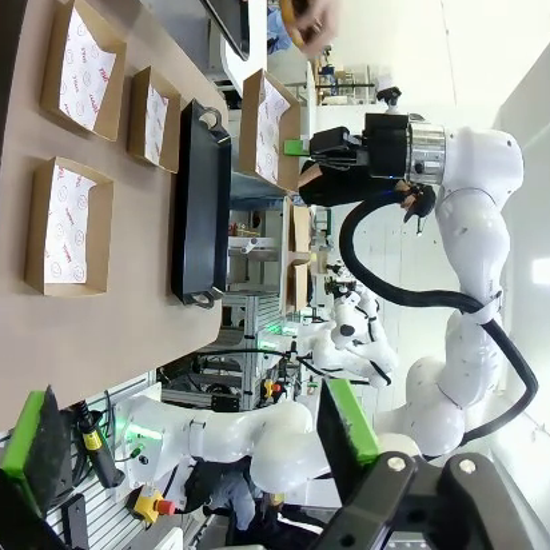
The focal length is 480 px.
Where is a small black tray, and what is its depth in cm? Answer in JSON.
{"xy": [204, 150], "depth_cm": 102.0}
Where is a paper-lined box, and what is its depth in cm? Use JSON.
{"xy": [71, 195], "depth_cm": 55.8}
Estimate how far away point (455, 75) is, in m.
4.313
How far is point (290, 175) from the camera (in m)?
0.683
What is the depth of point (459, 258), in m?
0.586
